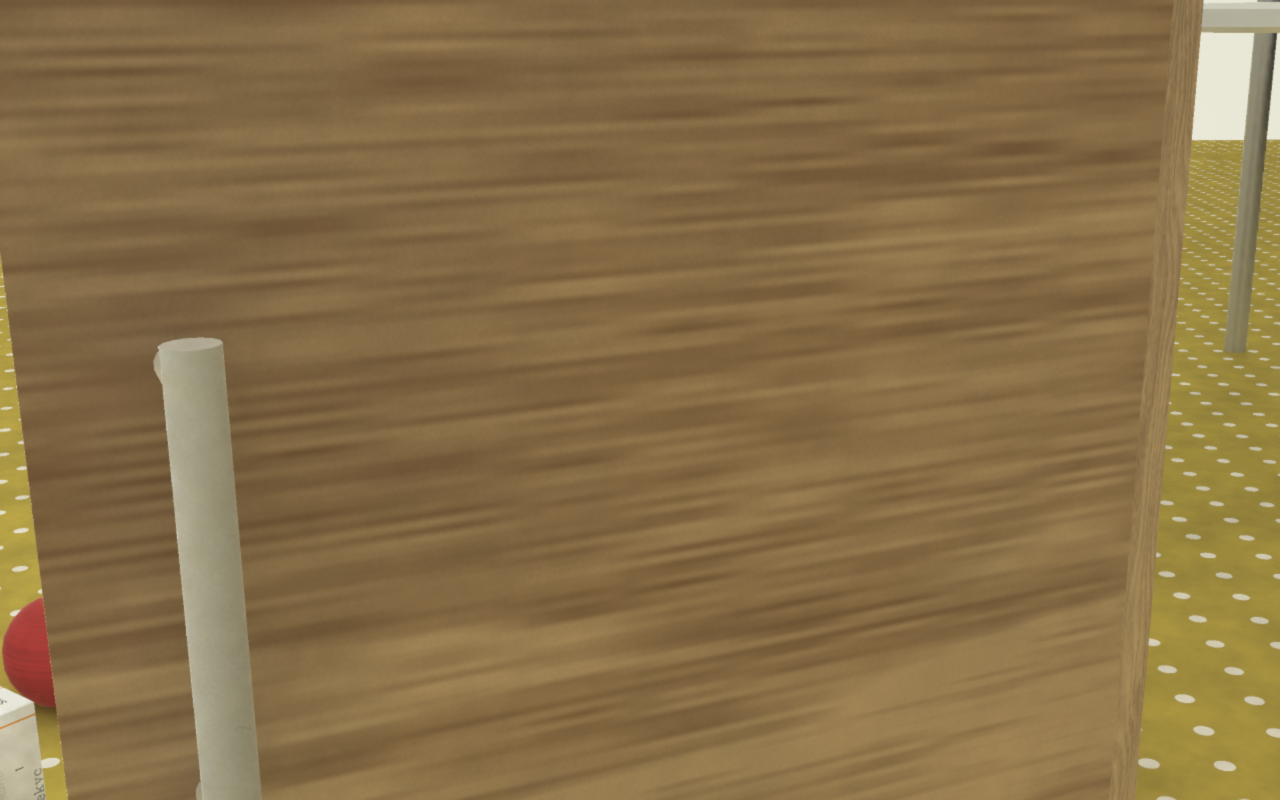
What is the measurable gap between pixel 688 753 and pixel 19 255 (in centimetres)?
19.3

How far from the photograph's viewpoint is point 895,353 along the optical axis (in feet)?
1.18

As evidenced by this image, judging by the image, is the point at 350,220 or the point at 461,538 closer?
the point at 350,220

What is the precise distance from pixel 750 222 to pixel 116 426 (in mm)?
144

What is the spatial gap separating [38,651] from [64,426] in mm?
765

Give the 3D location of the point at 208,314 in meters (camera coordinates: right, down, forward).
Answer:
(-0.085, -0.017, 0.291)

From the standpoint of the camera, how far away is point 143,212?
0.28 meters

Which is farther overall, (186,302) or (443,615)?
(443,615)

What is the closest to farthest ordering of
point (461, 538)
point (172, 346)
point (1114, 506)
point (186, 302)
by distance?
point (172, 346) → point (186, 302) → point (461, 538) → point (1114, 506)

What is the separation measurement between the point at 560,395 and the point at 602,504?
0.03 meters

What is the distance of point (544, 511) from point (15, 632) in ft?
2.55

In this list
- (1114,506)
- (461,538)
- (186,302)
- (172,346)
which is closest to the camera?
(172,346)

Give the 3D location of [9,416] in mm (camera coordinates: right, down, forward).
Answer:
(-749, 20, 1747)

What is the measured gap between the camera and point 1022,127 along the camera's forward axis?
1.183ft

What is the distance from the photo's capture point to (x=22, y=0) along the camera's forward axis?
0.869 ft

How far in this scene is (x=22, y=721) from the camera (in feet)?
2.83

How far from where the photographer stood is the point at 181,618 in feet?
0.99

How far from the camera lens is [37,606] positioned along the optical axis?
99.6 cm

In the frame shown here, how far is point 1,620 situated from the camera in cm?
116.1

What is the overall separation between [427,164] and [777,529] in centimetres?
12.5

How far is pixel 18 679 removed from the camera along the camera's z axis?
982mm

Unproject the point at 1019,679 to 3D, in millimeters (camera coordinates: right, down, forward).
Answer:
(104, 77, 403)
